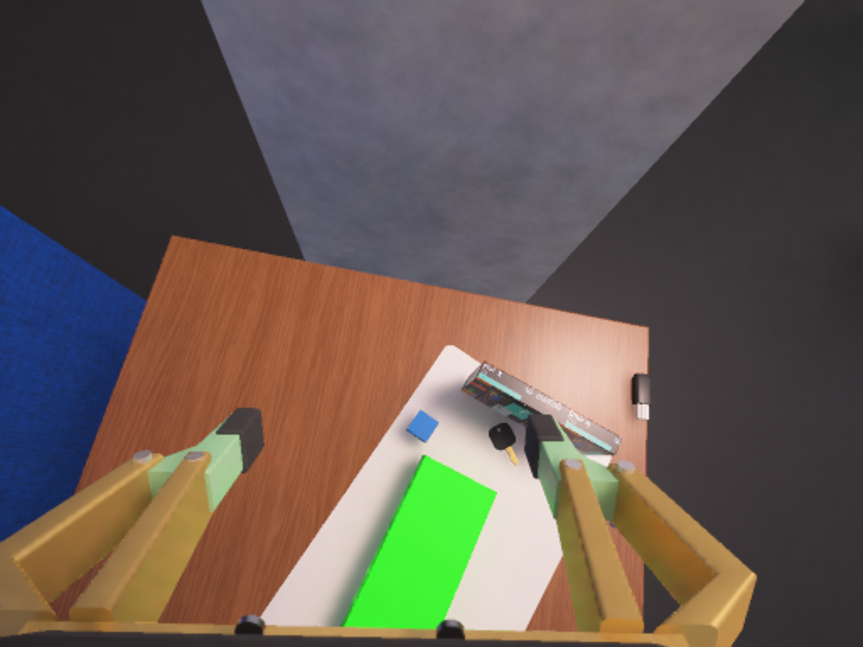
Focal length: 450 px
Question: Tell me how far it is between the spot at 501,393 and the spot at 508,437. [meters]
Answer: 0.082 meters

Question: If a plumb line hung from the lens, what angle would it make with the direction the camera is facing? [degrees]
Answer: 17 deg

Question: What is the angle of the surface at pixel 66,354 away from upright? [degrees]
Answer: 0 deg

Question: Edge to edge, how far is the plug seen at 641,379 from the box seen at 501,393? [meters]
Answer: 0.062 meters

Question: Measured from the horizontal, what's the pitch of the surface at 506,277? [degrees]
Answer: 90 deg

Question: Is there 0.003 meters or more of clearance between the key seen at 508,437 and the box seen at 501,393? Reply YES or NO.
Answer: YES

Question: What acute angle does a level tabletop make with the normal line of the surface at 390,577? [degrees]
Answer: 90 deg

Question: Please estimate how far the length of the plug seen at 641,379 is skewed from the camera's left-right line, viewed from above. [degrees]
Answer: 83 deg

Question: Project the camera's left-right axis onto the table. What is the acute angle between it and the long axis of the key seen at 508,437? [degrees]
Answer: 64 deg

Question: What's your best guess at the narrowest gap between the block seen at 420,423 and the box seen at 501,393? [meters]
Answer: 0.041 meters

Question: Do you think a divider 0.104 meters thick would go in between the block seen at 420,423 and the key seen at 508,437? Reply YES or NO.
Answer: NO

